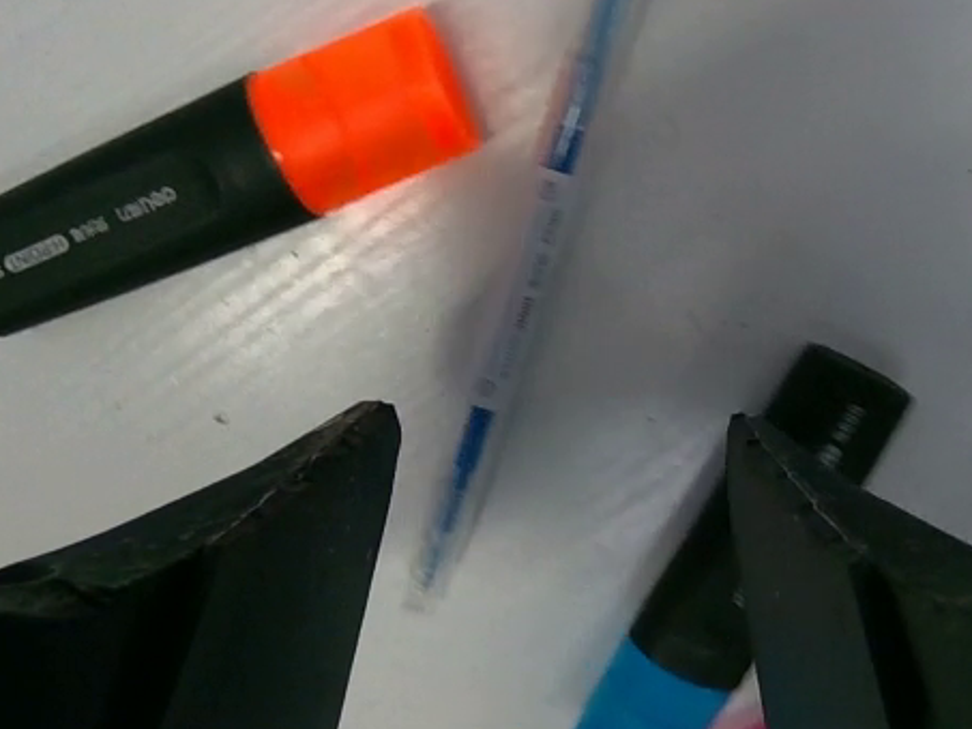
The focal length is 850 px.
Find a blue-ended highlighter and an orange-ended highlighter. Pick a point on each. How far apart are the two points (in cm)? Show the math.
Blue-ended highlighter: at (694, 605), depth ~ 16.9 cm
Orange-ended highlighter: at (207, 198), depth ~ 14.7 cm
Difference across the image ~ 11.8 cm
Depth difference = 16.9 - 14.7 = 2.2 cm
Distance = sqrt(difference across the image**2 + depth difference**2) = sqrt(11.8**2 + 2.2**2) = 12.0 cm
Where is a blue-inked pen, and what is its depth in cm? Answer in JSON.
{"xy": [550, 224], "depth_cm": 16.1}
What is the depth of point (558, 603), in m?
0.187
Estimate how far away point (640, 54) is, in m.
0.152
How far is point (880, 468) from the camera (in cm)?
17.5
